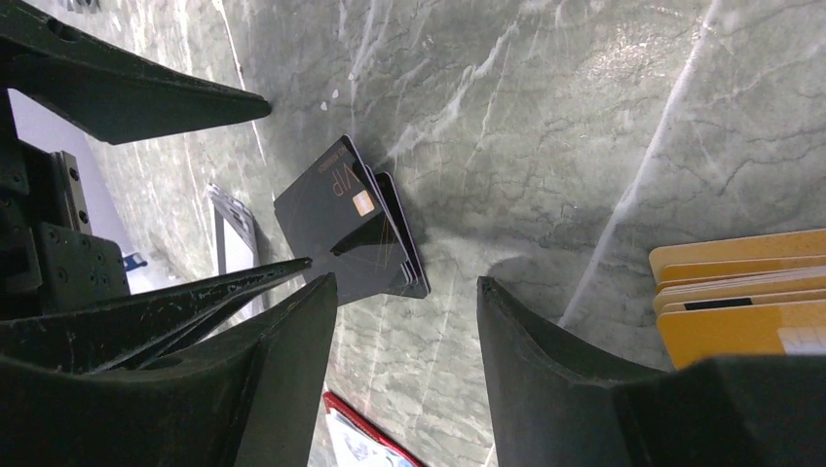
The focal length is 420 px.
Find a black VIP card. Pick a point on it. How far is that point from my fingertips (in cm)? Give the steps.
Where the fingertips would meet: pixel (404, 284), depth: about 14.9 cm
Black VIP card: pixel (334, 219), depth: about 18.7 cm
Forward = object depth - fingertip depth = 18.7 - 14.9 = 3.8 cm
Right of the fingertips: about -3.2 cm
Down from the fingertips: about -2.4 cm
Straight-line distance = sqrt(forward^2 + right^2 + down^2) = sqrt(3.8^2 + (-3.2)^2 + (-2.4)^2) = 5.5 cm
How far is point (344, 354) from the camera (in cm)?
25.6
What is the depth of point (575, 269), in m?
0.12
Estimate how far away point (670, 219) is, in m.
0.10
